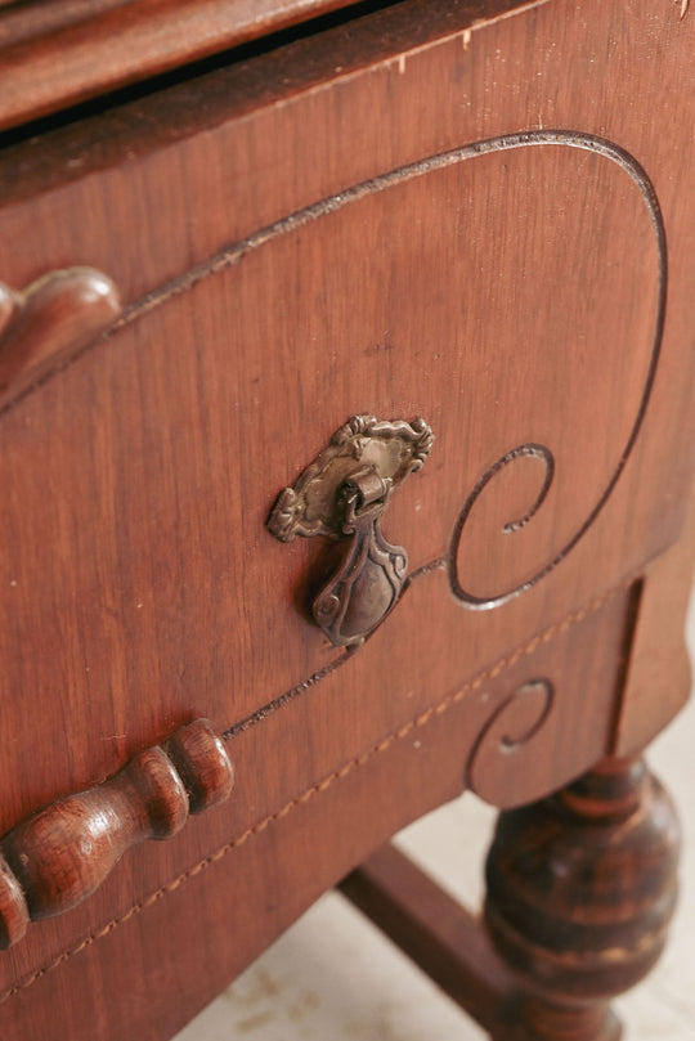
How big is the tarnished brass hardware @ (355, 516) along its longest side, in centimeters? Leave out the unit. 6.2
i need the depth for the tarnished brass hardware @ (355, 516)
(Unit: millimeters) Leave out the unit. 560
